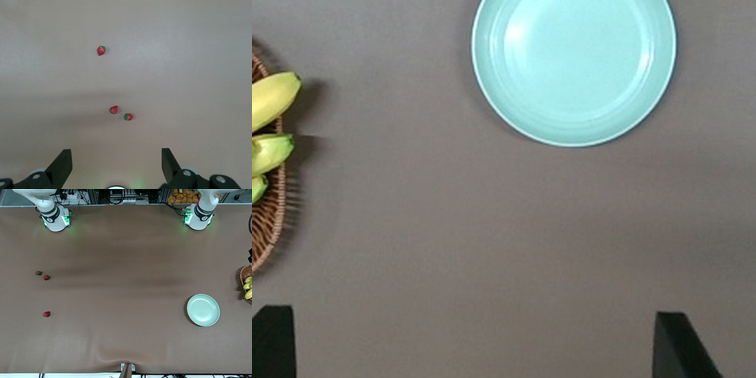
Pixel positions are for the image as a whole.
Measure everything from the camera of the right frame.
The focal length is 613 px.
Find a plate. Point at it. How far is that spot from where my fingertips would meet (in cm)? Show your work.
Where the fingertips would meet: at (475, 346), depth ≈ 16.4 cm
Plate: at (572, 43), depth ≈ 61.5 cm
Forward = object depth − fingertip depth = 61.5 − 16.4 = 45.1 cm
Right of the fingertips ≈ 6.9 cm
Down from the fingertips ≈ -13.5 cm
Total distance = √(forward² + right² + down²) = √(45.1² + 6.9² + (-13.5)²) = 47.6 cm
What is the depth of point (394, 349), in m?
0.649
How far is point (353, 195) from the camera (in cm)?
63.8
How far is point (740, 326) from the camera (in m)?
0.637
